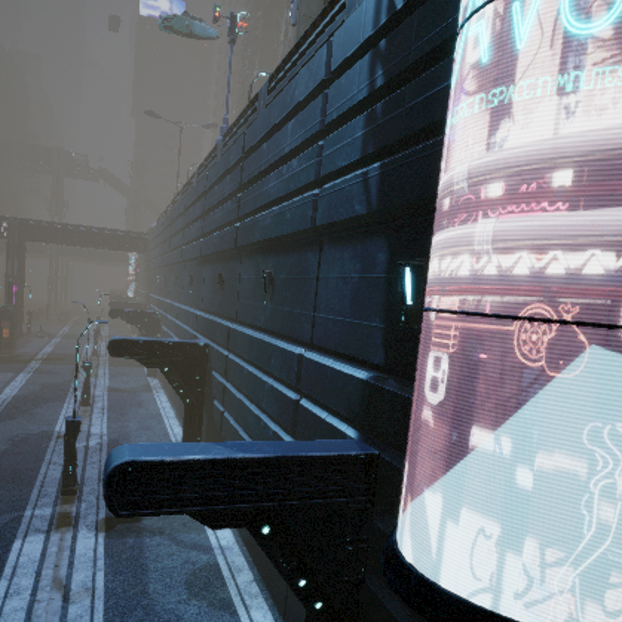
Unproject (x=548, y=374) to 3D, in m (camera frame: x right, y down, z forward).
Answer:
(2.17, 0.61, 4.62)

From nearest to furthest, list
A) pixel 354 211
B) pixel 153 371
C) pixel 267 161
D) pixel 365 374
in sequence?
pixel 365 374
pixel 354 211
pixel 267 161
pixel 153 371

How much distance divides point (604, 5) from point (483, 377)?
3.41 metres

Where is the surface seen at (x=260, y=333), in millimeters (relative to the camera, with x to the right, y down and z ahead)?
(-1387, 625, 12473)

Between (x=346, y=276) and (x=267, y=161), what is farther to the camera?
(x=267, y=161)

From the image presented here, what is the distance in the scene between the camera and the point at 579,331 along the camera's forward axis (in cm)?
439

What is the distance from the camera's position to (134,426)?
867 inches

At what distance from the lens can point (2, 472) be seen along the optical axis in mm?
15208

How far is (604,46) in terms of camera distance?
4.29m

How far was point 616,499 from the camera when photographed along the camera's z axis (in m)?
3.73

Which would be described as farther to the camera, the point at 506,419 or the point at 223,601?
the point at 223,601

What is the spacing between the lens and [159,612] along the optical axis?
31.3ft

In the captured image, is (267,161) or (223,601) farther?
(267,161)

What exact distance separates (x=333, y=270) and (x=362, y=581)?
16.8ft

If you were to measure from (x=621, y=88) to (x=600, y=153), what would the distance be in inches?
18.8

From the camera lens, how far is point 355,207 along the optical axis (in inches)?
310

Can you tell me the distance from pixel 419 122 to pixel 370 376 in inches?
138

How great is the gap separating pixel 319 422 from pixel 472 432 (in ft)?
12.3

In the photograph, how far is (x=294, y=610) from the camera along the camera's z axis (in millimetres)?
9279

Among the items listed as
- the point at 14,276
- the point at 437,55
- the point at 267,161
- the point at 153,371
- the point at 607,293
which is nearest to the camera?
the point at 607,293

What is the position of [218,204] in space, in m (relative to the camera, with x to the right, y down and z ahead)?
(-3.55, -3.97, 17.95)

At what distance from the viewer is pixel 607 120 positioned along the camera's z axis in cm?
414

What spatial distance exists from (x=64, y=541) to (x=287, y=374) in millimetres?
7784
